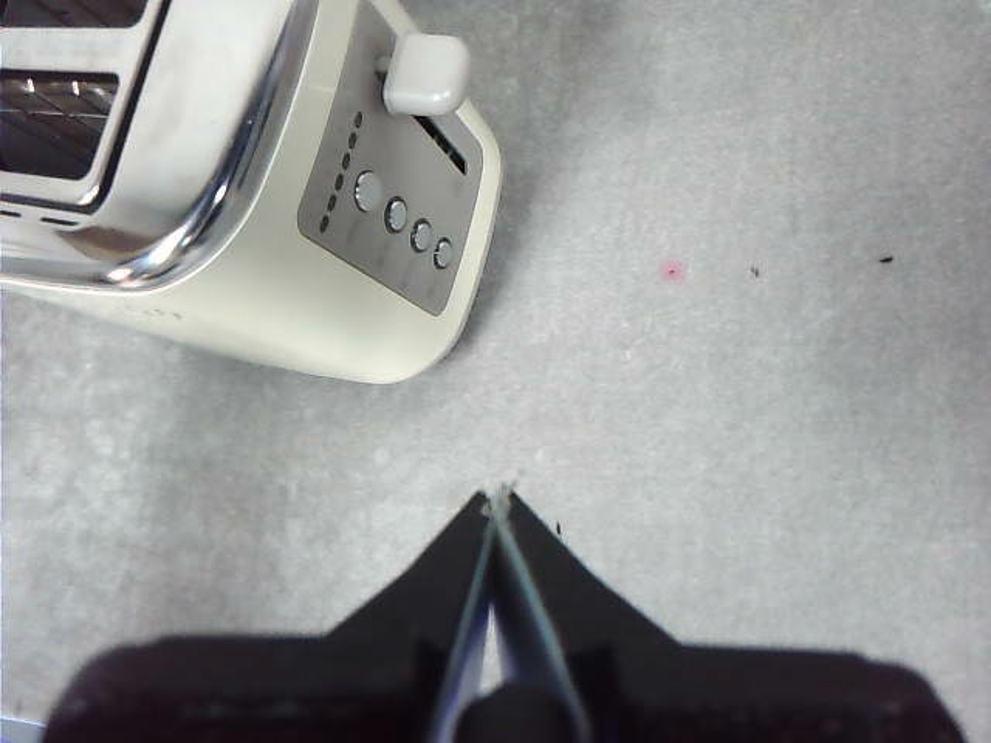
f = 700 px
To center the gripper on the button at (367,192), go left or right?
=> left
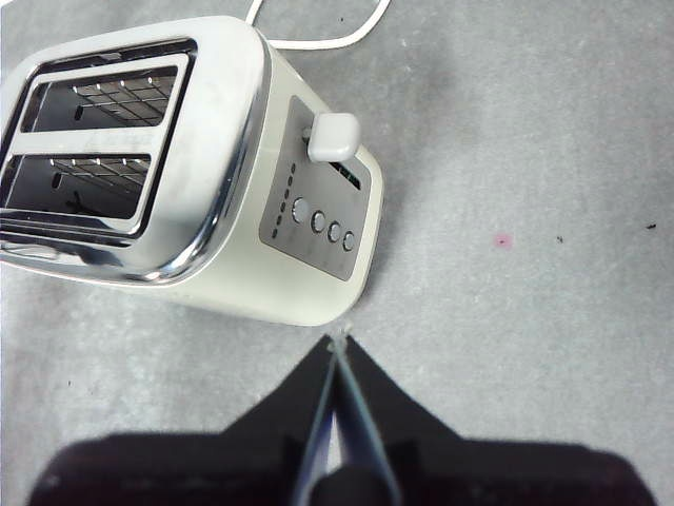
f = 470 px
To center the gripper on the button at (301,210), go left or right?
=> left
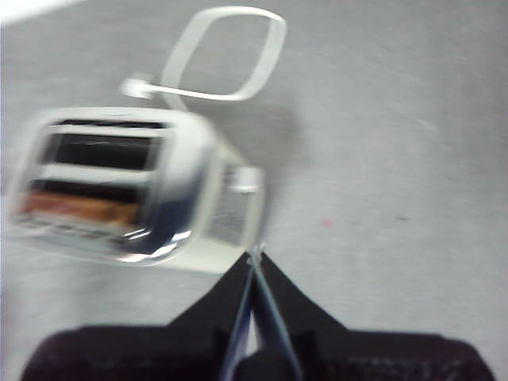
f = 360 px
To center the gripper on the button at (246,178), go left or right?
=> left
